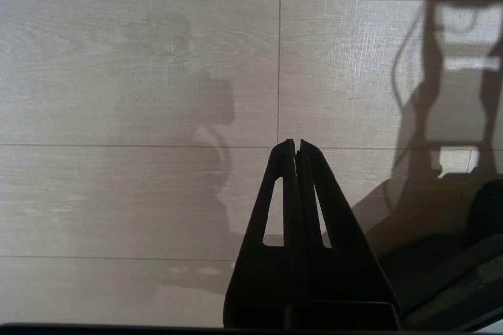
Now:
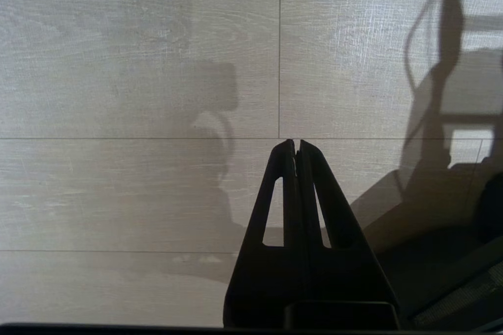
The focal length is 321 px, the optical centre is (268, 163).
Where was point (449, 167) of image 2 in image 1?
[440, 176]
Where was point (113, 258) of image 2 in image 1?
[113, 265]
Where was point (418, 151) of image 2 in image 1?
[410, 161]
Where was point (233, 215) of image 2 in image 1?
[231, 222]
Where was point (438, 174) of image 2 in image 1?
[430, 183]
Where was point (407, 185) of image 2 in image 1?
[401, 194]
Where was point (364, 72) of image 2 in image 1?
[358, 85]
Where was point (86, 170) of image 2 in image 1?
[91, 177]
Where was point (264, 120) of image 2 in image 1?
[264, 130]
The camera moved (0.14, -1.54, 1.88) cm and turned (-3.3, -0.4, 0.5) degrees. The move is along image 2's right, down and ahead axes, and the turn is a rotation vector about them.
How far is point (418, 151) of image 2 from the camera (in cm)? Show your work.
In image 1: (410, 161)
Lens distortion: small
Without the rotation = (410, 161) rotated by (3.3, 0.4, -0.5) degrees = (413, 141)
Parallax in y = 141 - 151 = -10 px
Pixels from centre = 141 - 163 = -22 px
Depth = (focal length * move down - pixels from centre * move ahead) / parallax = (321 * (-1.54) - (-22) * 1.88) / (-10) = (-494.34 - (-41.36)) / (-10) = -452.98 / (-10) = 45.3 cm
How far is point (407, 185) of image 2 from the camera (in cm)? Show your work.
In image 1: (401, 194)
Lens distortion: small
Without the rotation = (401, 194) rotated by (3.3, 0.4, -0.5) degrees = (403, 174)
Parallax in y = 174 - 185 = -11 px
Pixels from centre = 174 - 163 = 11 px
Depth = (focal length * move down - pixels from centre * move ahead) / parallax = (321 * (-1.54) - 11 * 1.88) / (-11) = (-494.34 - 20.68) / (-11) = -515.02 / (-11) = 46.8 cm
